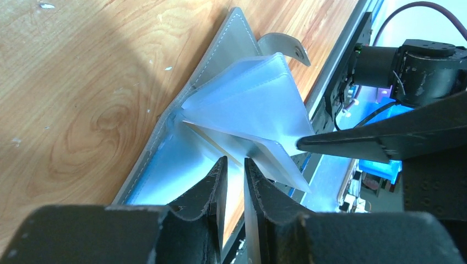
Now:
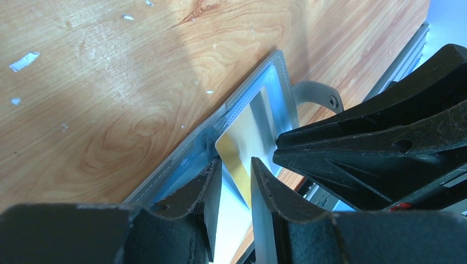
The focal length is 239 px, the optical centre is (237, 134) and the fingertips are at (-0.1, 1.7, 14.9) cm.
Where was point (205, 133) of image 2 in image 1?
[175, 114]
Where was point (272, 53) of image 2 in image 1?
[229, 11]
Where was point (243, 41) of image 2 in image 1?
[192, 4]
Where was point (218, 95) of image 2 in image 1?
[179, 70]
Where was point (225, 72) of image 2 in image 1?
[180, 44]
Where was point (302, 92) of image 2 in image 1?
[270, 45]
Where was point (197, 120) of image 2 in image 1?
[163, 100]
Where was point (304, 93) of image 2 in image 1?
[272, 46]
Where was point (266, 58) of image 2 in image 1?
[225, 19]
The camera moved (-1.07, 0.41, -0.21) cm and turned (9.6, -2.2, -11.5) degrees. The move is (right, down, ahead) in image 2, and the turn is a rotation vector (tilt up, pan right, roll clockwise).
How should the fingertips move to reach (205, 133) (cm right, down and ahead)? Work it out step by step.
Match in image 1: (175, 114)
Lens distortion: small
Without the rotation = (175, 114) rotated by (-9.6, 2.2, 11.5) degrees = (186, 143)
Shift in x = 186 - 205 = -19 px
Pixels from centre = 186 - 237 = -51 px
Depth = (focal length × move right - pixels from centre × move ahead) / shift = (239 × (-1.07) - (-51) × (-0.21)) / (-19) = (-255.73 - 10.71) / (-19) = -266.44 / (-19) = 14.0 cm
Right of the camera = (x - centre x) × depth / focal length = (205 - 237) × 14.0 / 239 = -1.9 cm
Down from the camera = (y - centre y) × depth / focal length = (133 - 134) × 14.0 / 239 = -0.1 cm
From the fingertips = (right, down, depth) - fingertips = (-1.9, -0.1, 14.0) - (-0.1, 1.7, 14.9) = (-1.8, -1.8, -0.9) cm
Between the fingers? maybe
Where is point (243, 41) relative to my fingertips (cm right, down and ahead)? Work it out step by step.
Match in image 1: (192, 4)
Lens distortion: small
Without the rotation = (192, 4) rotated by (-9.6, 2.2, 11.5) degrees = (225, 47)
Shift in x = 225 - 243 = -18 px
Pixels from centre = 225 - 237 = -12 px
Depth = (focal length × move right - pixels from centre × move ahead) / shift = (239 × (-1.07) - (-12) × (-0.21)) / (-18) = (-255.73 - 2.52) / (-18) = -258.25 / (-18) = 14.3 cm
Right of the camera = (x - centre x) × depth / focal length = (243 - 237) × 14.3 / 239 = 0.4 cm
Down from the camera = (y - centre y) × depth / focal length = (41 - 134) × 14.3 / 239 = -5.6 cm
From the fingertips = (right, down, depth) - fingertips = (0.4, -5.6, 14.3) - (-0.1, 1.7, 14.9) = (0.5, -7.3, -0.6) cm
Between the fingers? no
